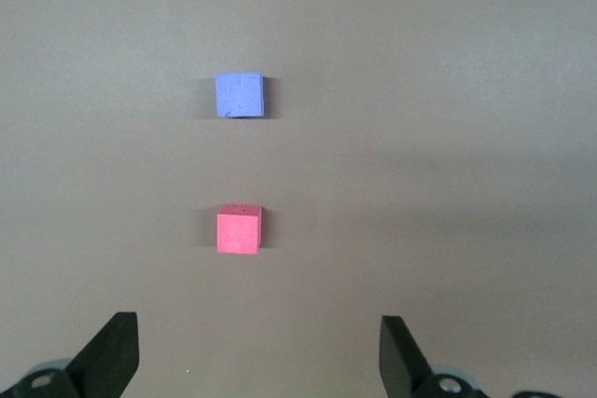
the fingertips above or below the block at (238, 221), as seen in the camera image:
below
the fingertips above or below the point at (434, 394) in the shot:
above
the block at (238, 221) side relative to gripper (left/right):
left
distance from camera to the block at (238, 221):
60 centimetres
